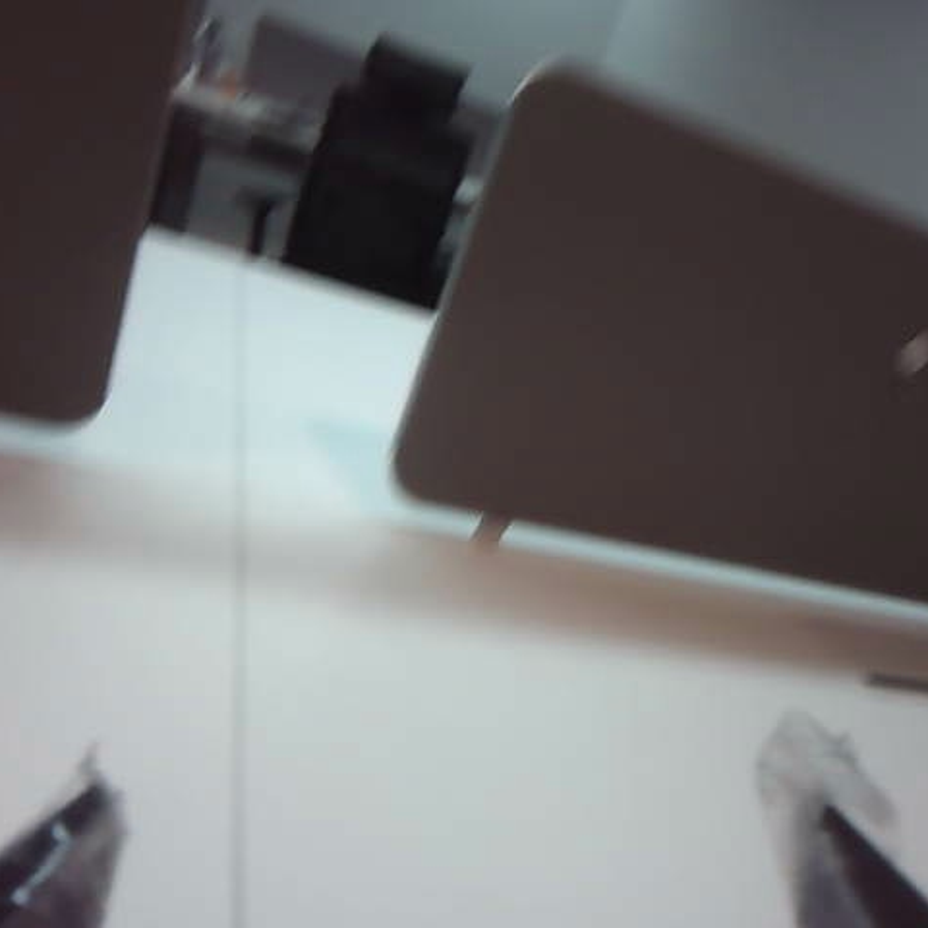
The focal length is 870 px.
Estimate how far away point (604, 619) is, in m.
0.69
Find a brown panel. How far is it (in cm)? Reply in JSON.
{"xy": [729, 424], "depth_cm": 74.3}
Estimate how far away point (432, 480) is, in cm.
68.5
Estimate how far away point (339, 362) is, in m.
1.03
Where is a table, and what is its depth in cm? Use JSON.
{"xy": [476, 716], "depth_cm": 51.9}
